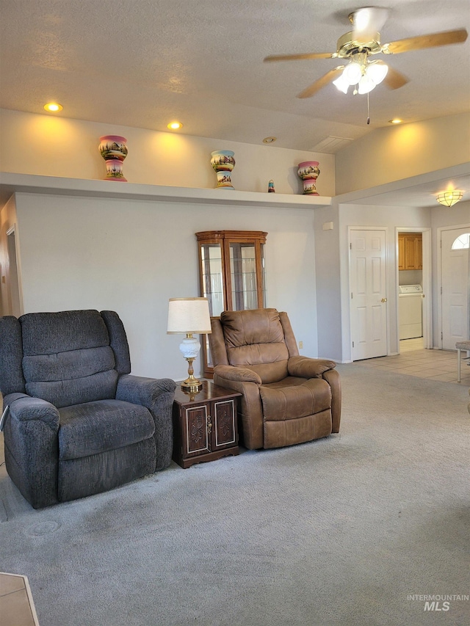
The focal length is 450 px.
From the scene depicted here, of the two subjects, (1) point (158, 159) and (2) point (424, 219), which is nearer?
(1) point (158, 159)

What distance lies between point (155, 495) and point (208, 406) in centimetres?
70

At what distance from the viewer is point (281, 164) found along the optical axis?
20.9 feet

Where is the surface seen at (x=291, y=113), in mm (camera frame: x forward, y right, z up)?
(5258, 657, 2337)

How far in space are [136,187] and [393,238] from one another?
13.4 ft

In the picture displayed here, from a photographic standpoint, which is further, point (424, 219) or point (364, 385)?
point (424, 219)

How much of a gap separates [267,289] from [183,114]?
252 cm

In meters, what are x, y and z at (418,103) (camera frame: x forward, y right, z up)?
(4.82, 1.96, 2.25)

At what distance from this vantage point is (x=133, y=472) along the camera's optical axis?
2.84 m

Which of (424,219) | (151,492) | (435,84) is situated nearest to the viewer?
(151,492)

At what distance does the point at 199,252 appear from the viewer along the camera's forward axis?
580 cm

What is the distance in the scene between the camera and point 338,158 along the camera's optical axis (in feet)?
22.2

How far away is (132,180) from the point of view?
5.33m

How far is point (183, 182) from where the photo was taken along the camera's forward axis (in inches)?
222

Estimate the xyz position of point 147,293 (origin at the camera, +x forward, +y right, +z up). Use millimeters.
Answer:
(5504, -1075, 234)

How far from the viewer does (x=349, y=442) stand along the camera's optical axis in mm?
3469

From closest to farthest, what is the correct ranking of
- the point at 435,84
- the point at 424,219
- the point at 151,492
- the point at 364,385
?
the point at 151,492, the point at 435,84, the point at 364,385, the point at 424,219

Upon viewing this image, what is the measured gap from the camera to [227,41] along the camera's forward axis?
3352mm

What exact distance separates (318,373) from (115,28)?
2950 mm

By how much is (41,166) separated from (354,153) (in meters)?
4.18

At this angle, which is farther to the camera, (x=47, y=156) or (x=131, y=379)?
(x=47, y=156)

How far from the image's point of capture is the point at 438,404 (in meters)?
4.38

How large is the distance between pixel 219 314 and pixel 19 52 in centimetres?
348
